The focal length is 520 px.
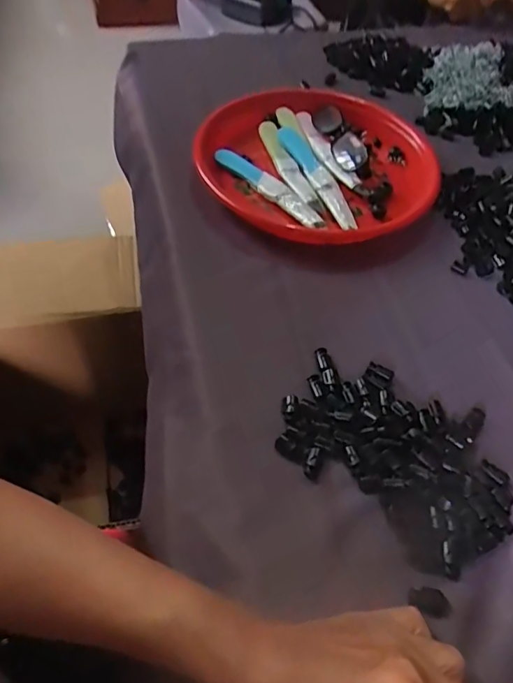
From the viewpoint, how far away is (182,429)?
1.312 feet

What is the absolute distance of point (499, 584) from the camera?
1.060 ft

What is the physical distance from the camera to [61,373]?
78.7 centimetres

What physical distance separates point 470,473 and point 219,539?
18.0 centimetres

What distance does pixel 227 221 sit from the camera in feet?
1.74

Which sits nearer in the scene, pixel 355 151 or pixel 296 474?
pixel 296 474

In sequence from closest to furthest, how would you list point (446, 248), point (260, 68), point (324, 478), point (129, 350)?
1. point (324, 478)
2. point (446, 248)
3. point (129, 350)
4. point (260, 68)

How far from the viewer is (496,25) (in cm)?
93.2

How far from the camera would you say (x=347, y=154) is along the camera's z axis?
588 millimetres

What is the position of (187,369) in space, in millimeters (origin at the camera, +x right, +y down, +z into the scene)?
(-56, 23, 419)

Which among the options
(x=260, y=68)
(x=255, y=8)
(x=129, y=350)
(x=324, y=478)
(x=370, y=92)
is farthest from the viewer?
(x=255, y=8)

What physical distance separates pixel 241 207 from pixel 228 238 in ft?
0.11

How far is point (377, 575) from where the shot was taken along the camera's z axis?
0.32 m

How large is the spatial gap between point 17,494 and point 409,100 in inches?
26.29

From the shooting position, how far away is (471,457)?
374 mm

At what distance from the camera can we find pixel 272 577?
12.63 inches

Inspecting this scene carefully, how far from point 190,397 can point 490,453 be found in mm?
228

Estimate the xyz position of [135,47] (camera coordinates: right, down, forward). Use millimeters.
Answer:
(-162, -394, 693)

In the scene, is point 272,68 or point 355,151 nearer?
point 355,151

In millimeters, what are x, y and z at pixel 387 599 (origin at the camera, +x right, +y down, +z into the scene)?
(79, 155, 311)

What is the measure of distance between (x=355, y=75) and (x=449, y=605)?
667 millimetres

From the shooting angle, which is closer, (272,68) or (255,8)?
(272,68)

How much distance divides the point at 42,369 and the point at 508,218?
2.136 ft
